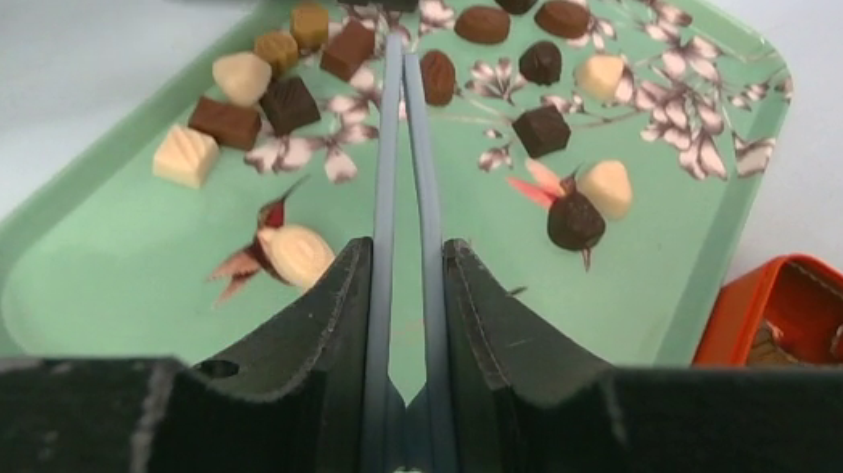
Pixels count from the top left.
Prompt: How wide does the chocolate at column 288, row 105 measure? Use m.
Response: 0.026 meters

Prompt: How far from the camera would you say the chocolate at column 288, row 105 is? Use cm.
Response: 34.6 centimeters

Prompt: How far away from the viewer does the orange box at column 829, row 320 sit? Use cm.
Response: 31.8 centimeters

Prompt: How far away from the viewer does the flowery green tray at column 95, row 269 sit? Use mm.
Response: 298 millimeters

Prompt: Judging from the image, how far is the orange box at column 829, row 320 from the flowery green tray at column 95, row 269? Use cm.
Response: 36.6 centimeters

